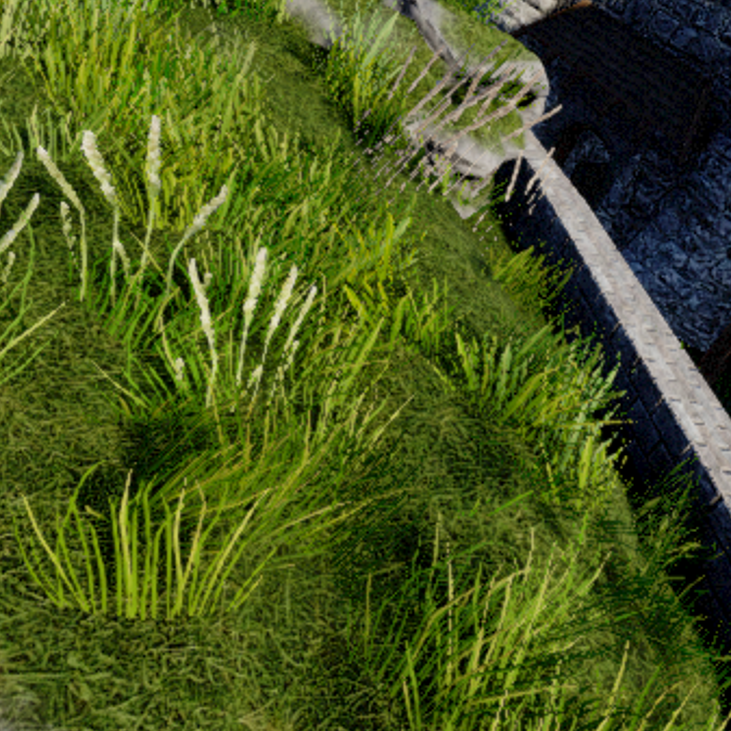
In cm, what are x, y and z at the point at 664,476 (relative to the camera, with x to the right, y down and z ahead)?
(186, 68, 417)

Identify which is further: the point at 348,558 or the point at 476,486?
the point at 476,486

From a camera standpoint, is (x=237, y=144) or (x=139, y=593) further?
(x=237, y=144)

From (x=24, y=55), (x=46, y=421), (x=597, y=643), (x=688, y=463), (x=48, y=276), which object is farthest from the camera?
(x=24, y=55)

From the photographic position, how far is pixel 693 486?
146 inches

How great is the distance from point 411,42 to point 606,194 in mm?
11661

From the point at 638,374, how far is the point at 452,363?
1581 millimetres

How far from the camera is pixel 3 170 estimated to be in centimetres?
362

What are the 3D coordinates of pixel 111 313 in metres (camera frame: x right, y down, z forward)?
(-1.01, -0.23, 3.05)

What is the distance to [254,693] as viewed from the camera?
2249mm

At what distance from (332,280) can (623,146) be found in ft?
47.6

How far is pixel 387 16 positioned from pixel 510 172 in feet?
6.47

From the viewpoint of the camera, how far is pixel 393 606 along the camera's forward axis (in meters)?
2.63

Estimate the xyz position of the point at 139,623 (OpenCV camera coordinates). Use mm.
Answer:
(-636, 740, 2298)

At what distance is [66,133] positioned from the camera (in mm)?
4041

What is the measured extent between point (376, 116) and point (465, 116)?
978 millimetres

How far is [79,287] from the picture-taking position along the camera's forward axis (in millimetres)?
3199

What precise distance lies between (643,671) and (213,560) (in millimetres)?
1957

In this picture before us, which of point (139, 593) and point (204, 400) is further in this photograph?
point (204, 400)

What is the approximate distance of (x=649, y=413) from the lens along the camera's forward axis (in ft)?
14.3

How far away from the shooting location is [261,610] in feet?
8.00

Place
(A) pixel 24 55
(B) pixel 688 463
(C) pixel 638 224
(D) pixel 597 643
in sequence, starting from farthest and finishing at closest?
(C) pixel 638 224 → (A) pixel 24 55 → (B) pixel 688 463 → (D) pixel 597 643

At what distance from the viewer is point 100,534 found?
2457mm
